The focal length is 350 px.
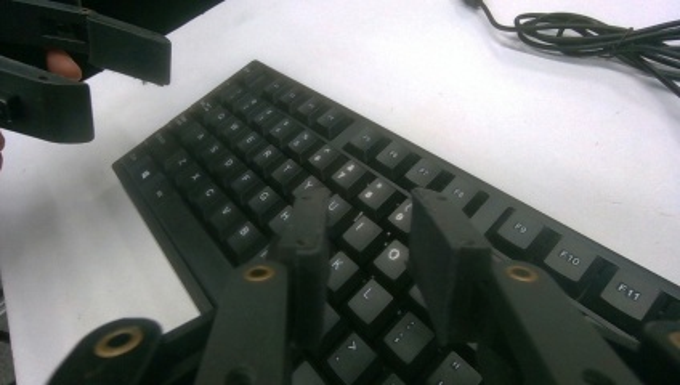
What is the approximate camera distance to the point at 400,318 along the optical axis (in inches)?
5.01

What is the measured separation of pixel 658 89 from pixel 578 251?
0.132m

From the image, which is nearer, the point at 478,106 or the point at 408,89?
the point at 478,106

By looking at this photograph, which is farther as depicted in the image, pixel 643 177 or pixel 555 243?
pixel 643 177

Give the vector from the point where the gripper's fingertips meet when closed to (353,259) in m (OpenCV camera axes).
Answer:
(-0.003, 0.020, 0.035)

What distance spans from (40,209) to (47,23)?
0.451 ft

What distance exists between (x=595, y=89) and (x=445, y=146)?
9.3 centimetres

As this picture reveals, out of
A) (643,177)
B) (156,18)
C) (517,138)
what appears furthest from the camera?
(156,18)

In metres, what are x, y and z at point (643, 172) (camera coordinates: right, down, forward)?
(0.142, -0.010, 0.160)

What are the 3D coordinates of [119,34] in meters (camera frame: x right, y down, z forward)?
(-0.107, -0.077, 0.168)

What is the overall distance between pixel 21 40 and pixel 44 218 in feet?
0.405

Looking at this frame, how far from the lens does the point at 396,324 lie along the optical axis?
0.408 feet

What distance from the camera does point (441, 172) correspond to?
157 millimetres

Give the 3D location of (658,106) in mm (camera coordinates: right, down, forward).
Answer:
(166, -45, 180)

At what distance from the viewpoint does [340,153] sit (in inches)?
7.02

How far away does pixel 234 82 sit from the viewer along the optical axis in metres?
0.247

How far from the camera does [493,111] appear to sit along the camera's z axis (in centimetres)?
20.3

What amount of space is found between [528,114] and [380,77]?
9.9 cm

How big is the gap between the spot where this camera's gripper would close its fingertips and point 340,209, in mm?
47

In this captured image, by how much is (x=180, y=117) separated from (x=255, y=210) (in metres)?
0.113

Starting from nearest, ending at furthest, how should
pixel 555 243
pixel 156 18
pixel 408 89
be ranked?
pixel 555 243
pixel 408 89
pixel 156 18

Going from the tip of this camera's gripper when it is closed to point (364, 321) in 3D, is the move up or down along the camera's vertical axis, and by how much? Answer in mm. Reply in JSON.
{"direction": "down", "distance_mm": 39}

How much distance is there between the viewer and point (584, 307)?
0.383ft

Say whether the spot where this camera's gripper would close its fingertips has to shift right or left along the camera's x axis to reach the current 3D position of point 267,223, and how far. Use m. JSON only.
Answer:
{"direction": "left", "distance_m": 0.043}

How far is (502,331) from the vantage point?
0.063 m

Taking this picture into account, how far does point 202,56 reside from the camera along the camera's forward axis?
321mm
